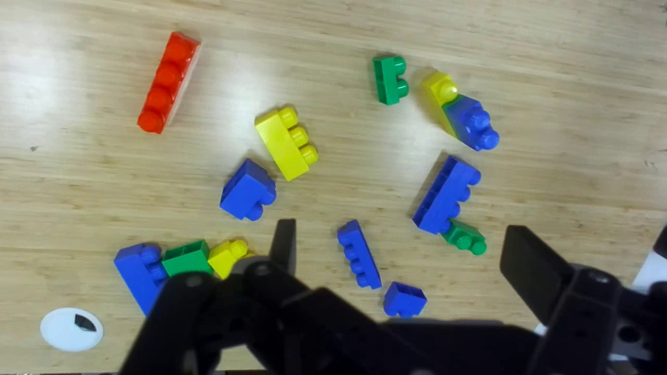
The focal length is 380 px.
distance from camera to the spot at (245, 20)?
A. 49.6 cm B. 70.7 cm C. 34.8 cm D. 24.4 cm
A.
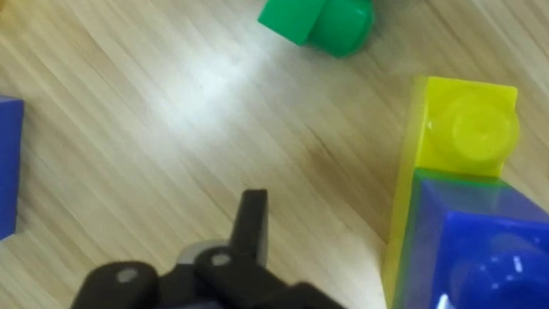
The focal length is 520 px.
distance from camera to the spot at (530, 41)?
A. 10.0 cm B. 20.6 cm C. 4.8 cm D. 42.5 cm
B.
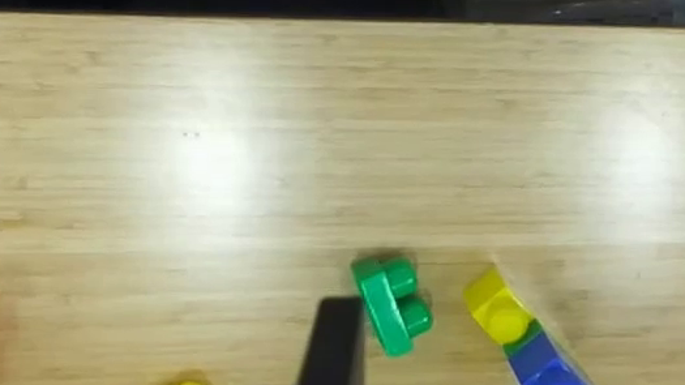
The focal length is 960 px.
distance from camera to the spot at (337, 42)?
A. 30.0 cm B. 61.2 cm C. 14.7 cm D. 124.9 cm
B.
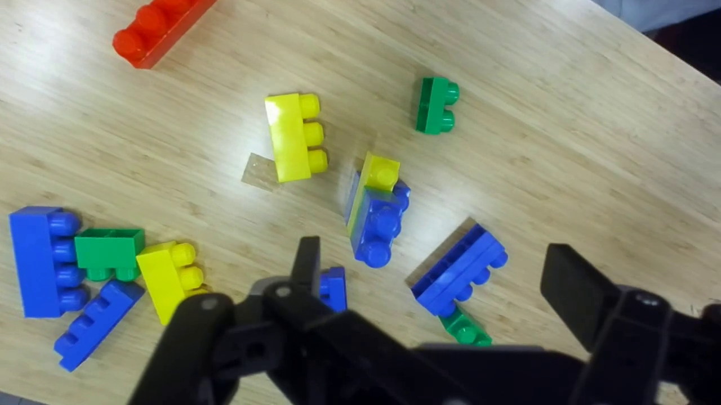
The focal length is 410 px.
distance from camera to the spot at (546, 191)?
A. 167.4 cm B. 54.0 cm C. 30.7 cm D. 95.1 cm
B.
